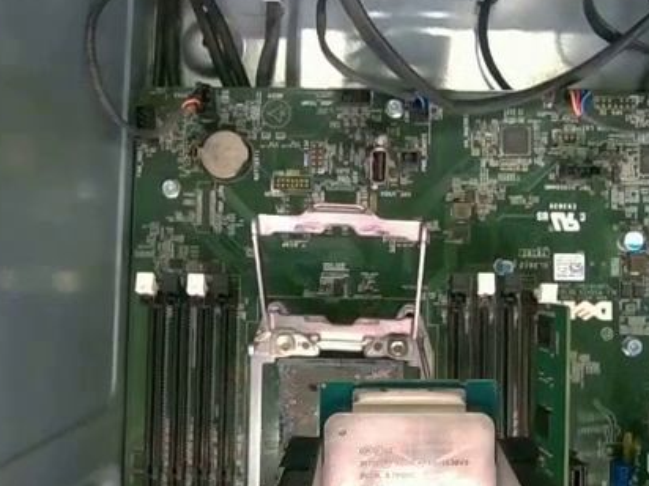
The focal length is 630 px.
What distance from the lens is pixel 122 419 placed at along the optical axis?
270 mm

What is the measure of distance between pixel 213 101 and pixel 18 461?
0.503ft

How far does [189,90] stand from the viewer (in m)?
0.272

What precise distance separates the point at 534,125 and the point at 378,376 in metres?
0.124

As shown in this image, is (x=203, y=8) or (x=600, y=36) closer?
(x=600, y=36)

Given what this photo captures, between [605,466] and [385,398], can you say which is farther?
[605,466]

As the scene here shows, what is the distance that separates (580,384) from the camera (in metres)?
0.253

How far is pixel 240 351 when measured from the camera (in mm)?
266

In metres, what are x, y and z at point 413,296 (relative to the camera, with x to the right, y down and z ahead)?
(0.037, 0.022, 0.260)

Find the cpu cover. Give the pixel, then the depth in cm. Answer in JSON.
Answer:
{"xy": [342, 220], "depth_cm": 23.3}

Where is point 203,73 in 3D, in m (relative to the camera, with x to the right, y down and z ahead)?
(-0.055, -0.078, 0.288)

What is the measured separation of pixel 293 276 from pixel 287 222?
0.094 ft

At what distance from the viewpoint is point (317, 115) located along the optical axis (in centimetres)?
26.7

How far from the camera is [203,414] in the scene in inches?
10.41

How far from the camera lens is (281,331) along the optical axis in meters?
0.258

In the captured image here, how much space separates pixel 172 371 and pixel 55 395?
0.054 meters

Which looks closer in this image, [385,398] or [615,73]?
[385,398]

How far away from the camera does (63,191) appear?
22.1 cm
